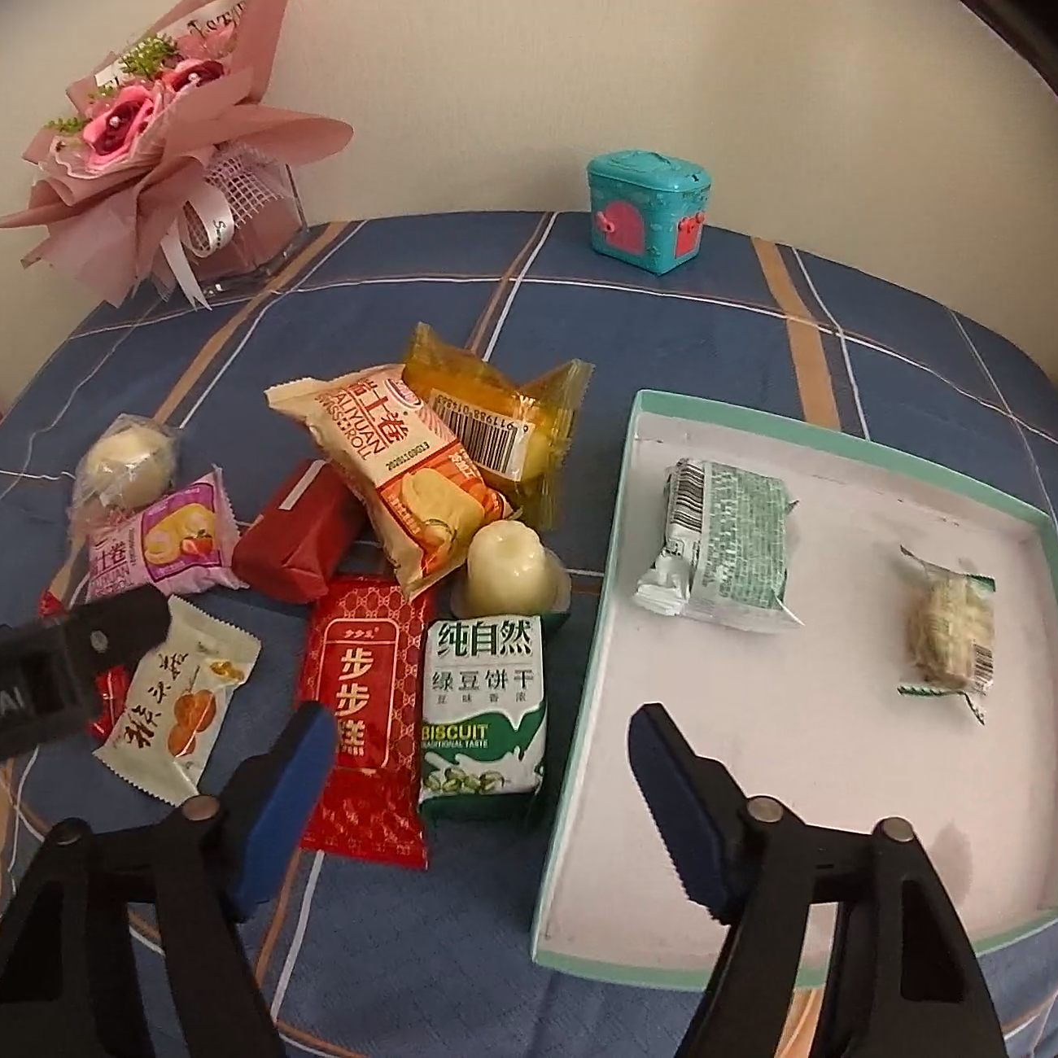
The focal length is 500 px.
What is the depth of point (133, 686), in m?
0.18
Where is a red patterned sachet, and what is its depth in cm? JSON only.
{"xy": [361, 666], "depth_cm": 18.2}
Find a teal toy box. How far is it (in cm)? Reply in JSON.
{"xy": [646, 196], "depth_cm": 25.6}
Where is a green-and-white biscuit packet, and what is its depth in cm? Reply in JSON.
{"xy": [483, 670], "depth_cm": 16.1}
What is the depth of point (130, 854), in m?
0.06
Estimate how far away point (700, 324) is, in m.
0.27
